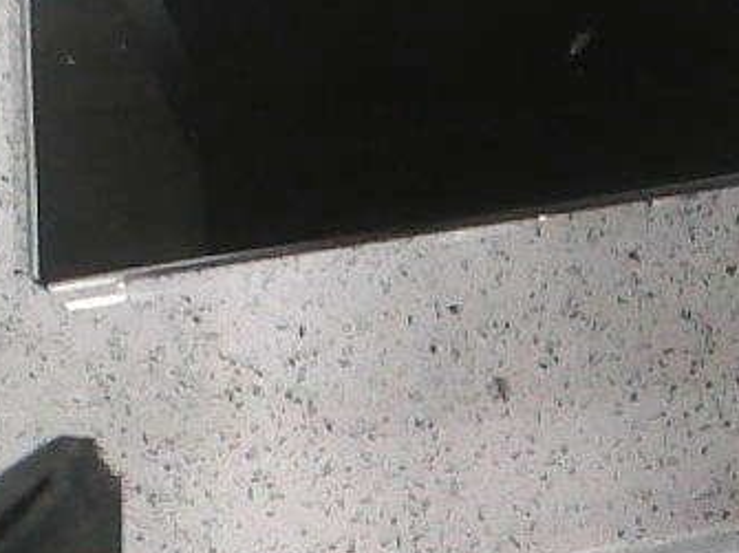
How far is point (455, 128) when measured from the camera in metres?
0.28

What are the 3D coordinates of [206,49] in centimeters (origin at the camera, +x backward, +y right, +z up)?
(-29.8, -4.4, 6.1)

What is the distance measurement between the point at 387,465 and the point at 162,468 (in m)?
0.05

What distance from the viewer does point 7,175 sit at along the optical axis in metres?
0.29

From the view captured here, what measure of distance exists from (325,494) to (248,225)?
71 millimetres

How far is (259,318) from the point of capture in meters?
0.27

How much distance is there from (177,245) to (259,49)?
0.06m

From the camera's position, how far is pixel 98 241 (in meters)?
0.28

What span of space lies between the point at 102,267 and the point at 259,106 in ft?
0.19

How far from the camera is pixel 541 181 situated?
27.4 cm

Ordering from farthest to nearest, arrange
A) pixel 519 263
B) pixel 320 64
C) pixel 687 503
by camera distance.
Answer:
pixel 320 64 > pixel 519 263 > pixel 687 503

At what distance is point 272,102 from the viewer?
0.952 ft

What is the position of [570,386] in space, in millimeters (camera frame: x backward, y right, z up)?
(-257, 48, -27)

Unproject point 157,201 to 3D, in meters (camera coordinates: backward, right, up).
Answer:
(-0.283, -0.054, 0.019)

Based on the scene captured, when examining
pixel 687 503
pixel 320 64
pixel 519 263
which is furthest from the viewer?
pixel 320 64

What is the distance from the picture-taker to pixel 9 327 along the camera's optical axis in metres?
0.28

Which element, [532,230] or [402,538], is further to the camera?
[532,230]

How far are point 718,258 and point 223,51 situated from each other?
0.466ft

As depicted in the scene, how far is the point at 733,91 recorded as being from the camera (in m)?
0.28

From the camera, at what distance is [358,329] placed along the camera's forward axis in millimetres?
267

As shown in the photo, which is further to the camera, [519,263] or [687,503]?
[519,263]

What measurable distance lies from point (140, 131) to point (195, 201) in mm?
26

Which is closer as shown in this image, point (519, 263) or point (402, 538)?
point (402, 538)
